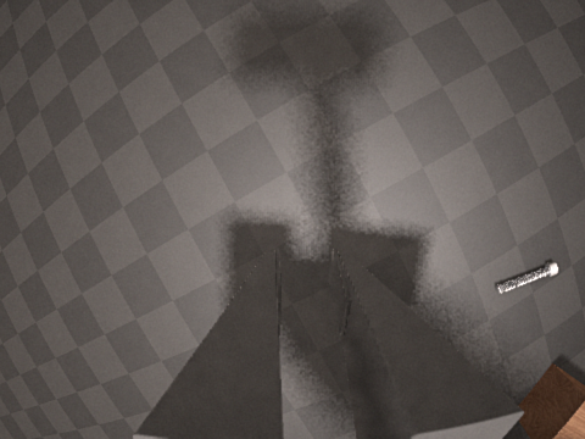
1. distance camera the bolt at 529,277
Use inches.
Around 6.6 in.
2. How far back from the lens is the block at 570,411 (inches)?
Looks like 5.4 in.
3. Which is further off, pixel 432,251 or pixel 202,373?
Pixel 432,251 is further away.
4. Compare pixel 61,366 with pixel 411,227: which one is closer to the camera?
Pixel 411,227, I think.
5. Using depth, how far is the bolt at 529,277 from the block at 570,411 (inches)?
Approximately 3.3 in.
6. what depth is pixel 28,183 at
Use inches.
About 8.1 in.
